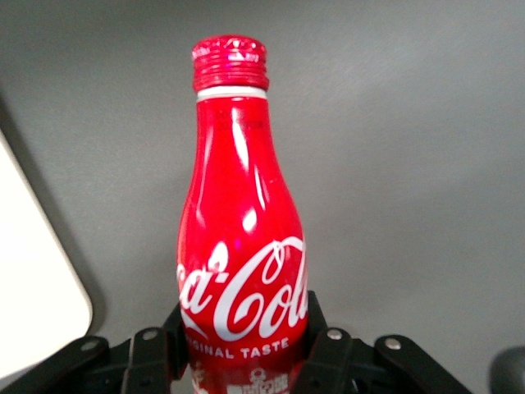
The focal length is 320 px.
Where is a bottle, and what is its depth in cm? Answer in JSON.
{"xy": [241, 262], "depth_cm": 10.3}
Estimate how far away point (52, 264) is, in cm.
27.3
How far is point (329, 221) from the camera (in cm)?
28.8
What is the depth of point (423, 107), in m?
0.28
